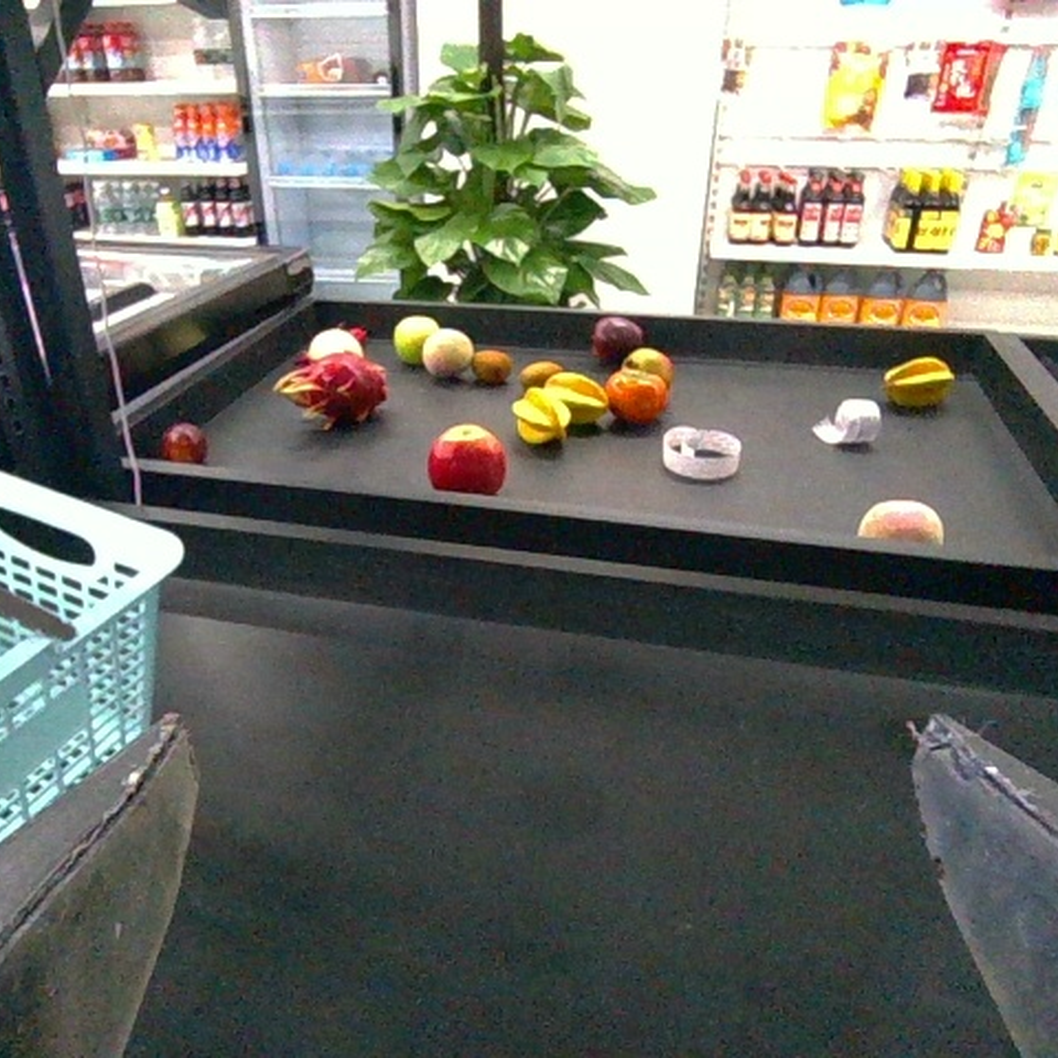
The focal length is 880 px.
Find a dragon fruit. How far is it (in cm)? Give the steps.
Pixel: (338, 386)
Edge pixels: (307, 364), (371, 411)
Span in the image = sqrt((371 - 307)^2 + (411 - 364)^2) = 79 px
Real span: about 11.4 cm
Depth = focal length * real span / span in the image = 880 * 11.4 / 79 = 127.0 cm
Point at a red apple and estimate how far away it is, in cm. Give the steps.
Pixel: (466, 457)
Edge pixels: (431, 454), (505, 462)
Span in the image = sqrt((505 - 431)^2 + (462 - 454)^2) = 74 px
Real span: about 9.2 cm
Depth = focal length * real span / span in the image = 880 * 9.2 / 74 = 109.4 cm
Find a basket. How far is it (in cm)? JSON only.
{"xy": [1, 684], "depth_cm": 44.2}
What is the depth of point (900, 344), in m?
1.425
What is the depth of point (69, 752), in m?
0.535
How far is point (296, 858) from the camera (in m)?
0.606
